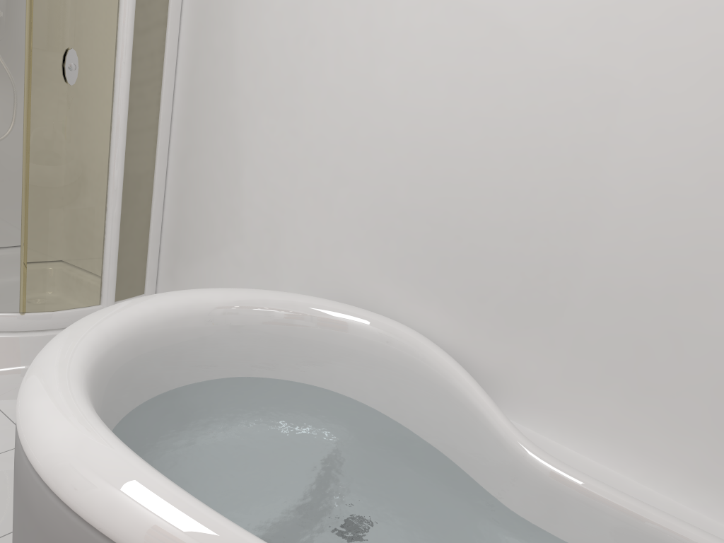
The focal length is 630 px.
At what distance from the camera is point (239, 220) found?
214cm

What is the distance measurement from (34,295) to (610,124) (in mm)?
1832

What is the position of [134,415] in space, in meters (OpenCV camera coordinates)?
(-0.52, 0.33, 1.42)

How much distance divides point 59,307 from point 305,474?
127cm

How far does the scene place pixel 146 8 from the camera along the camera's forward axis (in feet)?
6.71

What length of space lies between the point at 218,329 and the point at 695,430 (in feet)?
3.75

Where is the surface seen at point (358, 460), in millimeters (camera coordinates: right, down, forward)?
(-7, 429, 1424)

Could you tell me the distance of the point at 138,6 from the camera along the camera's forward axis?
6.63 ft

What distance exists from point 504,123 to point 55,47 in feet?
4.42

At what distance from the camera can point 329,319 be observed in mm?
1697

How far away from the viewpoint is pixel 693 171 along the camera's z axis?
4.25 feet

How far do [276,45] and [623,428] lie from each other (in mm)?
1457

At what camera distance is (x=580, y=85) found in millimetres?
1410

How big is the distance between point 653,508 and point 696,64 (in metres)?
0.89

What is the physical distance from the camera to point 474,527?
1281mm

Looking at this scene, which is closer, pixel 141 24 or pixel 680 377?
pixel 680 377

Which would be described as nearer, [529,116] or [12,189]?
[529,116]

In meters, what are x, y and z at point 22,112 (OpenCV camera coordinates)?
(-1.46, -0.68, 2.69)

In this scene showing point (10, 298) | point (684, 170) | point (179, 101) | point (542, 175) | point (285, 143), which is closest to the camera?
point (684, 170)

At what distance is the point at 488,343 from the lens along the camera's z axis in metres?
1.63

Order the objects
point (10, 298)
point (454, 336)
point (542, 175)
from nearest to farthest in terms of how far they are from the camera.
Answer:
point (542, 175) → point (454, 336) → point (10, 298)

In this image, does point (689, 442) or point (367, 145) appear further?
point (367, 145)

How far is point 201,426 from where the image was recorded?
1433 millimetres
